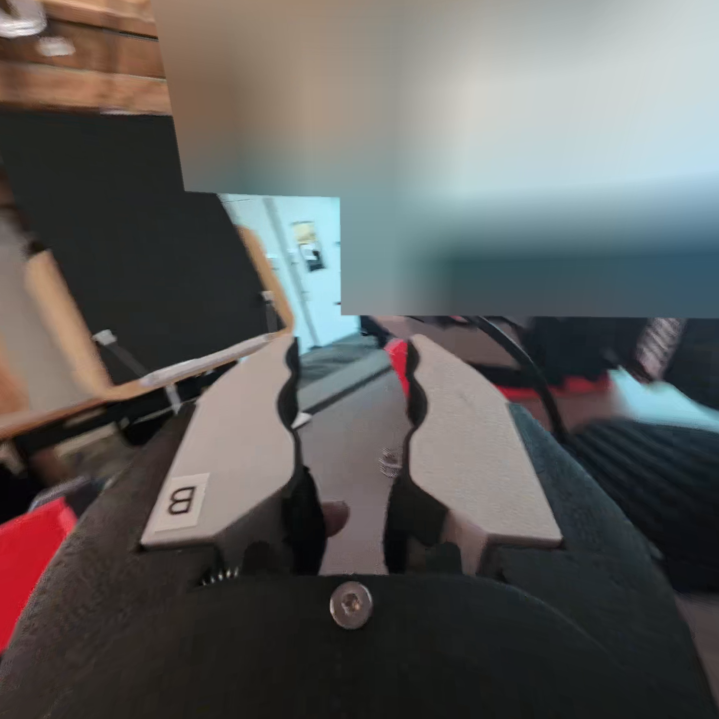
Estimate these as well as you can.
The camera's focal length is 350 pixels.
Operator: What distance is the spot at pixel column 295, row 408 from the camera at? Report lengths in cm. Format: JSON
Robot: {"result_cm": 10.0}
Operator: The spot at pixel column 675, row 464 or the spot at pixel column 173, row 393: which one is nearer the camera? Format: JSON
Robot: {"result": "spot at pixel column 675, row 464"}
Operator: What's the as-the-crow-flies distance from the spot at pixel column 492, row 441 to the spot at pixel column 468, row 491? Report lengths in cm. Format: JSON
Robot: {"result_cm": 1.6}
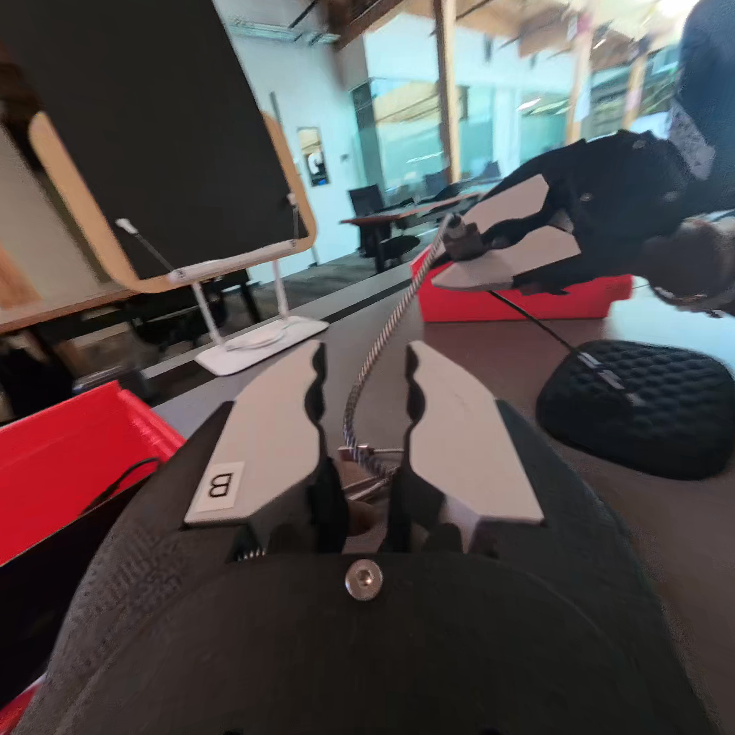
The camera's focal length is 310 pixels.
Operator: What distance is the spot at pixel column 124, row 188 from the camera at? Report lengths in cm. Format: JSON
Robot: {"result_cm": 41.9}
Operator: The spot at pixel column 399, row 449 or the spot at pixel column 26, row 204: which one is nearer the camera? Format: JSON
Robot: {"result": "spot at pixel column 399, row 449"}
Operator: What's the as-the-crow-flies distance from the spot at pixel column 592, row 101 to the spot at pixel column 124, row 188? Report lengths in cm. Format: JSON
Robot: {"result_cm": 702.5}
